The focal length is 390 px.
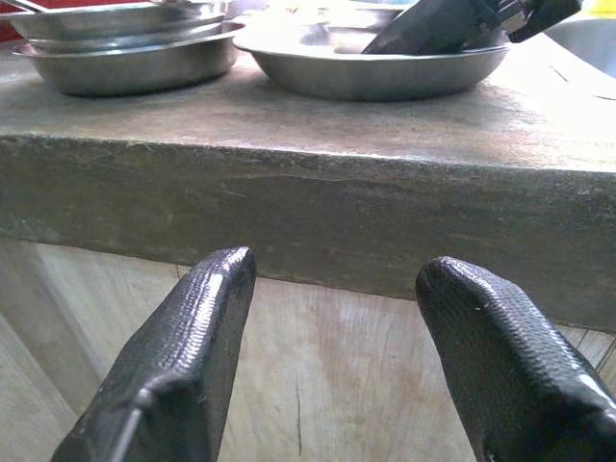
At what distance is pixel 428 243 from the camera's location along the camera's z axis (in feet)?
0.587

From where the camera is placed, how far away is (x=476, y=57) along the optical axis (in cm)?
20.8

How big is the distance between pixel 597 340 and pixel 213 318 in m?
0.218

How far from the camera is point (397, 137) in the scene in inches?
7.23

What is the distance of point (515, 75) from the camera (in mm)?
275

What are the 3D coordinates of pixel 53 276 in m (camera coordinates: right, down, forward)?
(-0.218, 0.039, 0.323)

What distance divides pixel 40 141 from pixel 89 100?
67 millimetres

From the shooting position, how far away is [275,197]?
0.188 meters

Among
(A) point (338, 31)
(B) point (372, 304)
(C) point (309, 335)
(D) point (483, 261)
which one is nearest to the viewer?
(D) point (483, 261)

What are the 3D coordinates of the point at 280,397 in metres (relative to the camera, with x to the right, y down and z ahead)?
(-0.030, 0.143, 0.336)

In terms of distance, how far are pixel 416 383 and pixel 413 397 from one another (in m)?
0.019

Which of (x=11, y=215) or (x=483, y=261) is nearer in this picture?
(x=483, y=261)

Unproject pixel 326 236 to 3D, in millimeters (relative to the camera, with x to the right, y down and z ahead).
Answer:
(5, 3, 193)

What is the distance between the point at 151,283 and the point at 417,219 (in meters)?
0.207

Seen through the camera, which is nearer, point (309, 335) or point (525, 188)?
point (525, 188)

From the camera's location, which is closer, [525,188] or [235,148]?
[525,188]

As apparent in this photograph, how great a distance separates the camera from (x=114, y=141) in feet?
0.651

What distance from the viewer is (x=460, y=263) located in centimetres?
9.2

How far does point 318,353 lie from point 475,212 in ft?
0.557

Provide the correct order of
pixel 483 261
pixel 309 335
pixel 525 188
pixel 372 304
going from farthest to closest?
pixel 309 335
pixel 372 304
pixel 483 261
pixel 525 188

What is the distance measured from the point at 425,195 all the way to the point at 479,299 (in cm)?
9.7

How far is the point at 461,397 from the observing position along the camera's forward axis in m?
0.079

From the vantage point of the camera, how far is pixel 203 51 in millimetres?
267
